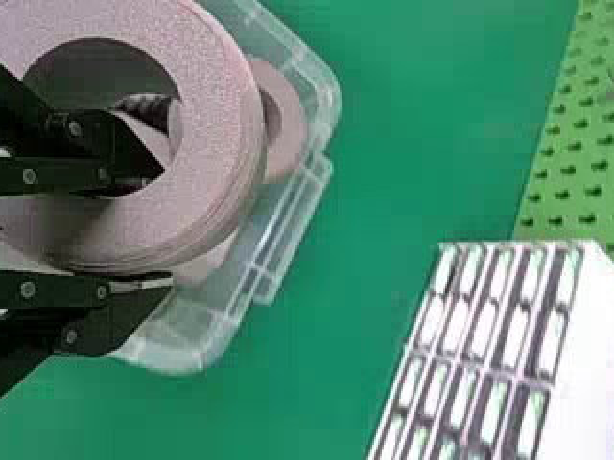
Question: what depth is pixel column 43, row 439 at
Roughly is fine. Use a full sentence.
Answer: Pixel column 43, row 439 lies at roughly 37 cm from the camera.

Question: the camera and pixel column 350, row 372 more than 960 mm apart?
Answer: no

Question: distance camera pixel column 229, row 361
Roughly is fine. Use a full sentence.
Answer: The camera sees pixel column 229, row 361 at a depth of 45 cm.

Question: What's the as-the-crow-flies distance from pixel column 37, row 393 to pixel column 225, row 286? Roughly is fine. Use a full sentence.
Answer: Taking depth into account, pixel column 37, row 393 and pixel column 225, row 286 are 19 cm apart.

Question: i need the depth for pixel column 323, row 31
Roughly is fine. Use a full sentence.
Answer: The distance between the lens and pixel column 323, row 31 is 54 cm.

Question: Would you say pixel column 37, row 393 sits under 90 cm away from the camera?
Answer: yes

